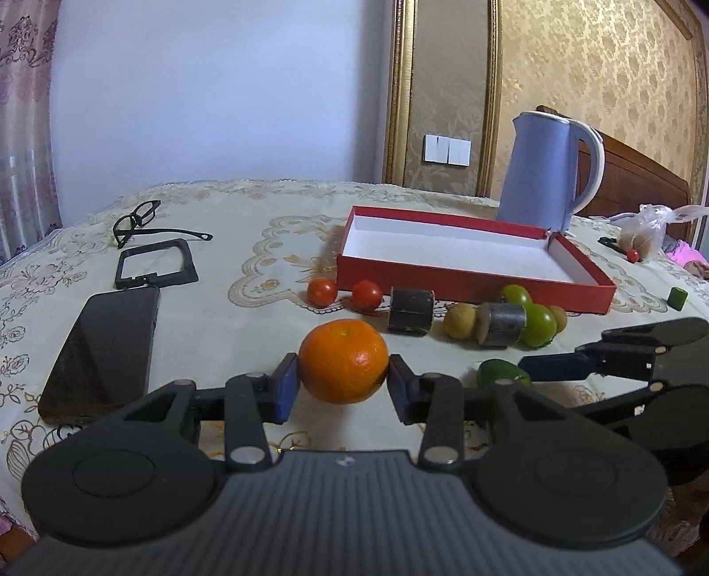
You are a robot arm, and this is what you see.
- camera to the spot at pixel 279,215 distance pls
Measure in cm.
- 51.8 cm.
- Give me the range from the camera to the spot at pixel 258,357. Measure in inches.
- 8.5 in.
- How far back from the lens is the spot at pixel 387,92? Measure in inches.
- 35.5 in.
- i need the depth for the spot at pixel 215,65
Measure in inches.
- 32.6 in.
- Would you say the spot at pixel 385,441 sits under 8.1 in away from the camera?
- Yes.
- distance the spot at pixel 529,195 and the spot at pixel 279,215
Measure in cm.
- 44.1 cm.
